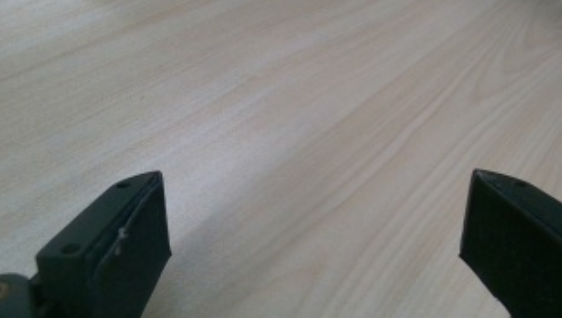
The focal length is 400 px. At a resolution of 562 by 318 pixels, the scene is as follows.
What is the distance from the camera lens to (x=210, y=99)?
0.163m

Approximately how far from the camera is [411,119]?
19.6cm

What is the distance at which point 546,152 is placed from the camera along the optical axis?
0.220 metres

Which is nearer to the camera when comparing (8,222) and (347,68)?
(8,222)

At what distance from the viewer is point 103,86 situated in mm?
149

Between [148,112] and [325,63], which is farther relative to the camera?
[325,63]

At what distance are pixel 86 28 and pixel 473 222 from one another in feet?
0.507

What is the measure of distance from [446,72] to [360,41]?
5.4 cm

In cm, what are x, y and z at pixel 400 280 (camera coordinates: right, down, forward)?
(4.7, 4.7, 15.3)

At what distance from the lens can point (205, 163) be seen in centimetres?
14.9

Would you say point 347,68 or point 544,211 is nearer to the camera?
point 544,211

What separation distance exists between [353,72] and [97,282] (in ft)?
0.531

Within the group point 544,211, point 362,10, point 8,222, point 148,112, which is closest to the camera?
point 544,211

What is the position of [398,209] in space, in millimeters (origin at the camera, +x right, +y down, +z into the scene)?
(50, 21, 169)

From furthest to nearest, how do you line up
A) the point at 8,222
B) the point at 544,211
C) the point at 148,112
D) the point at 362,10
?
1. the point at 362,10
2. the point at 148,112
3. the point at 8,222
4. the point at 544,211

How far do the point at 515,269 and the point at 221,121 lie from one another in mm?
113

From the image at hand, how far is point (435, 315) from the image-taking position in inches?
5.96

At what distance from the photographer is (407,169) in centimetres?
18.1

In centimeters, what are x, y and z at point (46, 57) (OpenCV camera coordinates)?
(-8.7, -3.8, 14.7)

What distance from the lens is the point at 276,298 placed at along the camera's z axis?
13.5 cm

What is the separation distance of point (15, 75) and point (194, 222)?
0.082 metres

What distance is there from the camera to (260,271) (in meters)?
0.137

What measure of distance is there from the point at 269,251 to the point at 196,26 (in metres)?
0.104
